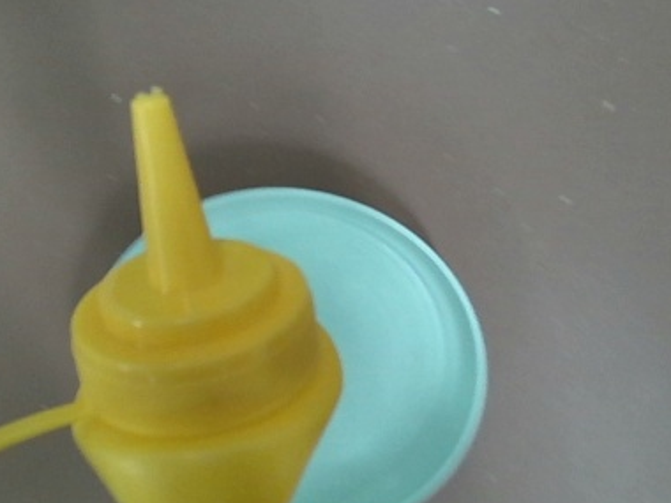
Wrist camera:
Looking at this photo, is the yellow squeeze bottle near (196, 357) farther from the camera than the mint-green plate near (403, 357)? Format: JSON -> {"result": false}
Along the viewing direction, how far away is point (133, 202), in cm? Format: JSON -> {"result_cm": 33.7}
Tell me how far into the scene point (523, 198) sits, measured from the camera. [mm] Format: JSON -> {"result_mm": 339}
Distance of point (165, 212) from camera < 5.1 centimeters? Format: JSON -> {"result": false}
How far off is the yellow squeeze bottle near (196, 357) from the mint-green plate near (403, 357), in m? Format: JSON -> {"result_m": 0.271}
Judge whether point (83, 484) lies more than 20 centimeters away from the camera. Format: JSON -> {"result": true}
